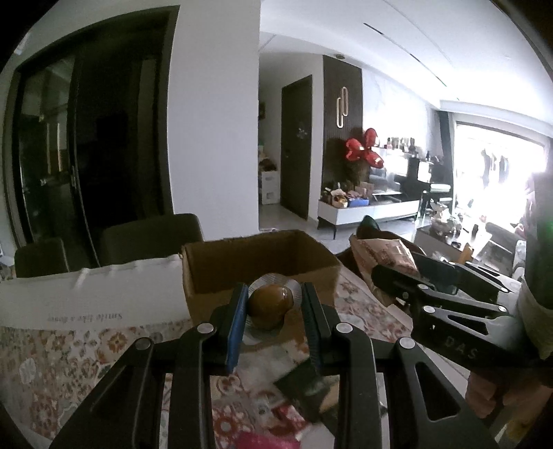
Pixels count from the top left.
Is the 1cm opening of the gripper too small for the round snack?
Answer: yes
From the camera's point of view, does the patterned cloth at (248, 402) need to move closer or farther to get to the cardboard box at (214, 267)?
Answer: farther
With respect to the camera, is the round snack moved farther or closer when it's brought to the cardboard box at (214, 267)?
Answer: farther
Regarding the picture, is the patterned cloth at (248, 402) down or up from the cardboard box at (214, 267)?
Answer: down
If someone slid the patterned cloth at (248, 402) over to the round snack, would it travel up or down in the frame?
Answer: up
